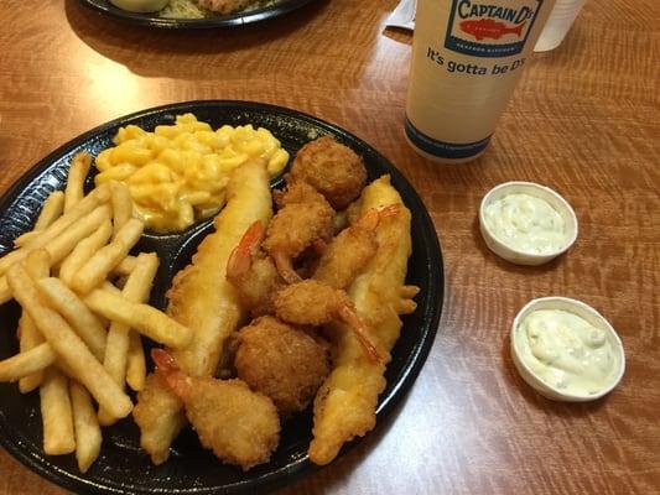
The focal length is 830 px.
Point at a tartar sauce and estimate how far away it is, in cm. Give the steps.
Location: (567, 352)
Edge pixels: (520, 324), (613, 379)
Apparent size = √((613 − 520)² + (379 − 324)²) = 108 px
Physical size ≈ 5.9 cm
Distance = focal length × physical size ÷ apparent size = 830 × 5.9 ÷ 108 = 45.3 cm
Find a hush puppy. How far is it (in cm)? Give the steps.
Location: (281, 363)
Edge pixels: (243, 328), (315, 392)
Apparent size = √((315 − 243)² + (392 − 328)²) = 96 px
Physical size ≈ 4.8 cm
Distance = focal length × physical size ÷ apparent size = 830 × 4.8 ÷ 96 = 41.5 cm
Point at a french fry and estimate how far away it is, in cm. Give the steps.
Location: (121, 329)
Edge pixels: (100, 423), (147, 254)
Apparent size = √((147 − 100)² + (423 − 254)²) = 175 px
Physical size ≈ 8.9 cm
Distance = focal length × physical size ÷ apparent size = 830 × 8.9 ÷ 175 = 42.2 cm
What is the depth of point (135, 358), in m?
0.425
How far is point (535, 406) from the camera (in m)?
0.461
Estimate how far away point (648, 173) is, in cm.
58.5
